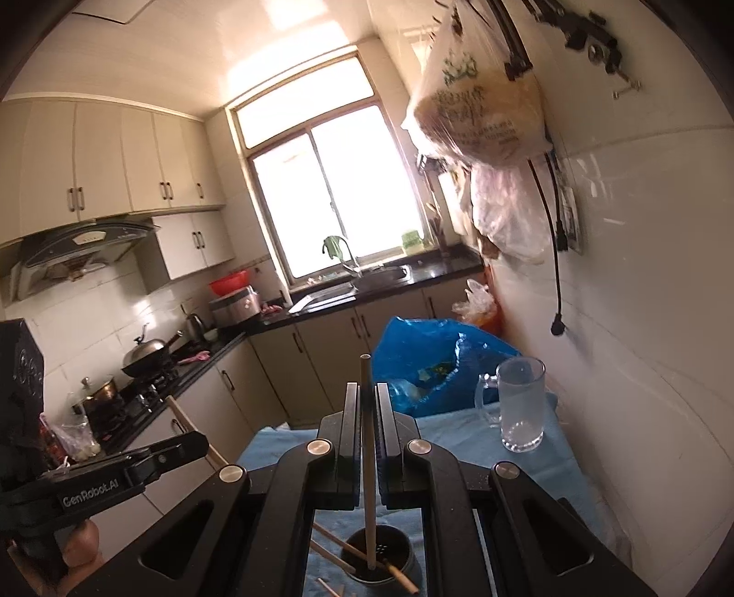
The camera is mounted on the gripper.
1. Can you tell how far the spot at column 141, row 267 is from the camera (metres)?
The spot at column 141, row 267 sits about 1.42 meters away.
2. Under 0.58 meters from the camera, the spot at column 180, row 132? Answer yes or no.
no
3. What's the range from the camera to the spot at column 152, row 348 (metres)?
Roughly 1.12 meters.
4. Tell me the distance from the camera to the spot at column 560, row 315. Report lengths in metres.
About 0.51 meters.
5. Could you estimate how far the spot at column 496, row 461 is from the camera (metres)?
Roughly 0.39 meters from the viewpoint.
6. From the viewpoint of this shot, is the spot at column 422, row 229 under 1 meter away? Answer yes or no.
no
